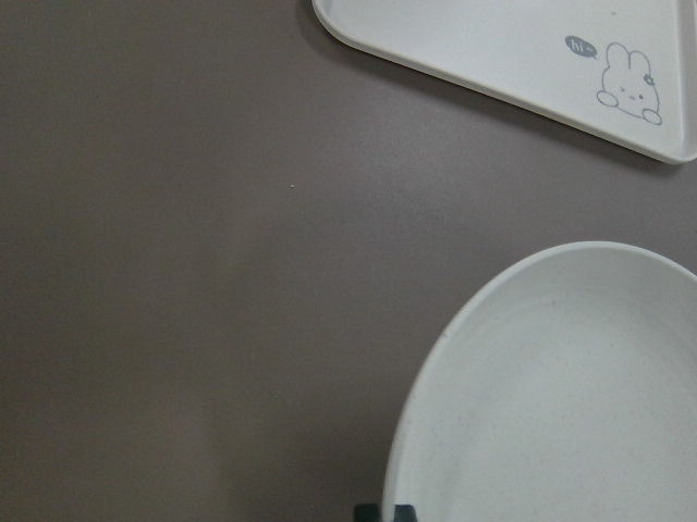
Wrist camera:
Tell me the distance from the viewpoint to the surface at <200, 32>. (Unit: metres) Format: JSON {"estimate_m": 0.291}
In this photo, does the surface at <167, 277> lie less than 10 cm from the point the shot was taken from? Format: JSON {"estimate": false}
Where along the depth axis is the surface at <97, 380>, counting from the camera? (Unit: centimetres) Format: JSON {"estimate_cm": 22.9}
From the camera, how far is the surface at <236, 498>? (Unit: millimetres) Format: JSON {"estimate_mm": 233}
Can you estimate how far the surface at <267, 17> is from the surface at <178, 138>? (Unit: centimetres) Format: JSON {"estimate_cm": 9.9}
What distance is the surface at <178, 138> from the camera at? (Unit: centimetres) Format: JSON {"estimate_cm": 27.0}
